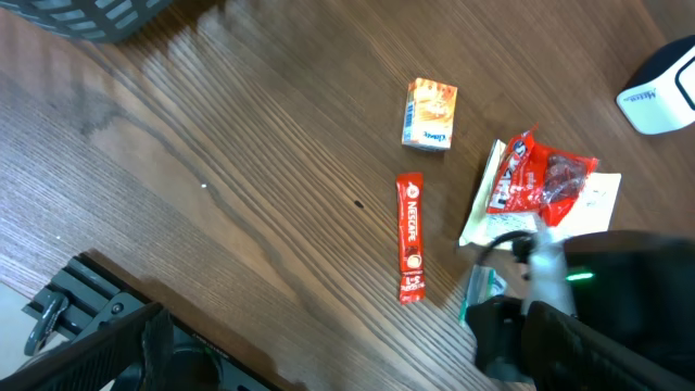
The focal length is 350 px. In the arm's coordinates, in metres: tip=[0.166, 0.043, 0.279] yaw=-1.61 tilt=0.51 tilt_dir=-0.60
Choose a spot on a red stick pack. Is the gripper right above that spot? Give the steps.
Red stick pack: pixel (408, 180)
Spot straight below the gripper: (268, 219)
Offset right in the picture ≈ 0.159 m
Offset up in the picture ≈ 0.043 m
Picture right, in the arm's axes = (cos(yaw), sin(yaw)) = (cos(-1.61), sin(-1.61)) = (-0.039, -0.999)
Picture up, in the arm's axes = (-sin(yaw), cos(yaw)) = (0.999, -0.039)
Move = offset right × picture right + offset up × picture up = 0.159 × (-0.039, -0.999) + 0.043 × (0.999, -0.039) = (0.037, -0.161) m
Goal = tip + move = (0.166, 0.043) + (0.037, -0.161) = (0.203, -0.118) m
Length of the move = √(0.037² + (-0.161)²) = 0.165 m
Lined up (within 0.02 m)? 0.165 ≥ 0.02, so no
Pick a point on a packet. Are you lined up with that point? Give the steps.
Packet: pixel (544, 173)
Spot straight below the gripper: (268, 219)
Offset right in the picture ≈ 0.298 m
Offset up in the picture ≈ 0.053 m
Picture right, in the arm's axes = (cos(yaw), sin(yaw)) = (cos(-1.61), sin(-1.61)) = (-0.039, -0.999)
Picture up, in the arm's axes = (-sin(yaw), cos(yaw)) = (0.999, -0.039)
Move = offset right × picture right + offset up × picture up = 0.298 × (-0.039, -0.999) + 0.053 × (0.999, -0.039) = (0.041, -0.300) m
Goal = tip + move = (0.166, 0.043) + (0.041, -0.300) = (0.207, -0.257) m
Length of the move = √(0.041² + (-0.300)²) = 0.303 m
Lined up (within 0.02 m)? 0.303 ≥ 0.02, so no
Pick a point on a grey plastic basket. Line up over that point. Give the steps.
Grey plastic basket: pixel (100, 21)
Spot straight below the gripper: (268, 219)
Offset right in the picture ≈ -0.132 m
Offset up in the picture ≈ 0.162 m
Picture right, in the arm's axes = (cos(yaw), sin(yaw)) = (cos(-1.61), sin(-1.61)) = (-0.039, -0.999)
Picture up, in the arm's axes = (-sin(yaw), cos(yaw)) = (0.999, -0.039)
Move = offset right × picture right + offset up × picture up = -0.132 × (-0.039, -0.999) + 0.162 × (0.999, -0.039) = (0.167, 0.126) m
Goal = tip + move = (0.166, 0.043) + (0.167, 0.126) = (0.333, 0.169) m
Length of the move = √(0.167² + 0.126²) = 0.209 m
Lined up before moving (within 0.02 m)? 0.209 ≥ 0.02, so no
